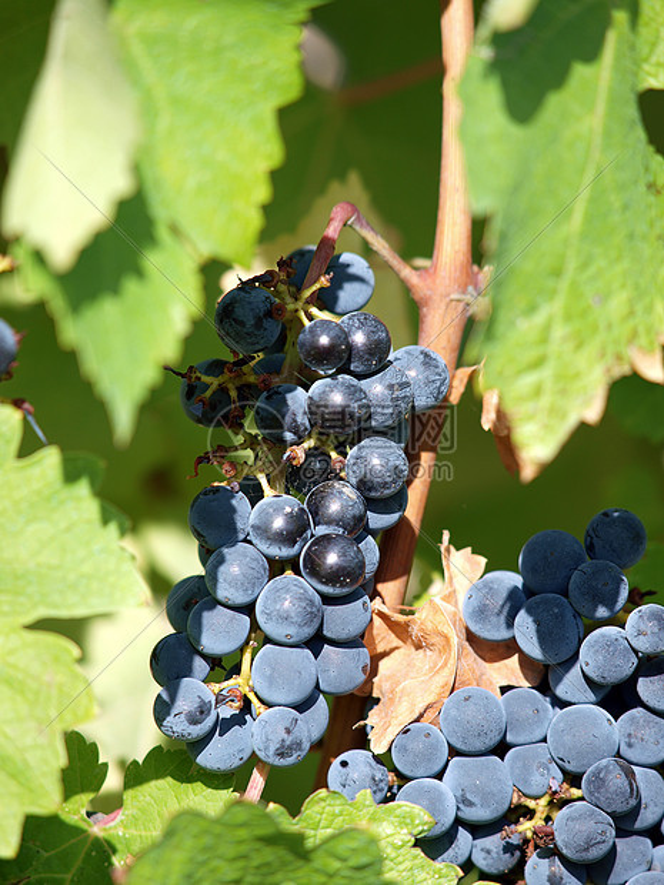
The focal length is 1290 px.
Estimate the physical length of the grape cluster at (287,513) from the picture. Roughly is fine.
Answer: Best guess, 106 mm.
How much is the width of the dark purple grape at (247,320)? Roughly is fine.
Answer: 14 mm, roughly.
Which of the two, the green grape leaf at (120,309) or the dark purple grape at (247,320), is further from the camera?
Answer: The dark purple grape is farther.
